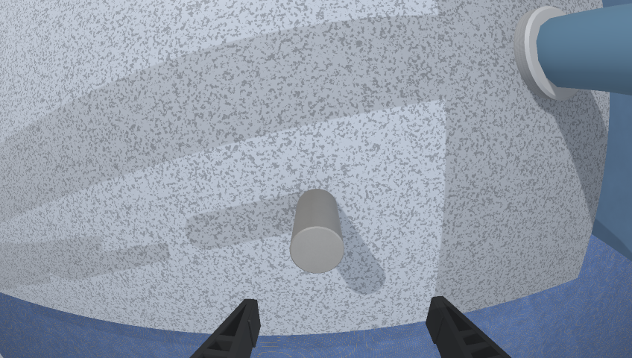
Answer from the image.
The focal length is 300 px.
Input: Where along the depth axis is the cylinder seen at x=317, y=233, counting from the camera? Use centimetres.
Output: Seen from the camera, the cylinder seen at x=317, y=233 lies at a depth of 17.7 centimetres.
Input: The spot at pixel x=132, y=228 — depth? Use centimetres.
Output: In camera coordinates, the spot at pixel x=132, y=228 has a depth of 25.9 centimetres.
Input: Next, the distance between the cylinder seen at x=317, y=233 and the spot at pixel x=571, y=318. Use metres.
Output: In the real scene, the cylinder seen at x=317, y=233 and the spot at pixel x=571, y=318 are separated by 2.401 metres, point to point.
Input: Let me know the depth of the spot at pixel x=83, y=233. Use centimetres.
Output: The spot at pixel x=83, y=233 has a depth from the camera of 26.3 centimetres.
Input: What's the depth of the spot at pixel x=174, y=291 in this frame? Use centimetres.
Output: From the viewpoint of this photo, the spot at pixel x=174, y=291 is 28.0 centimetres away.
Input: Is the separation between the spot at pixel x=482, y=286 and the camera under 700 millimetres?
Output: Yes
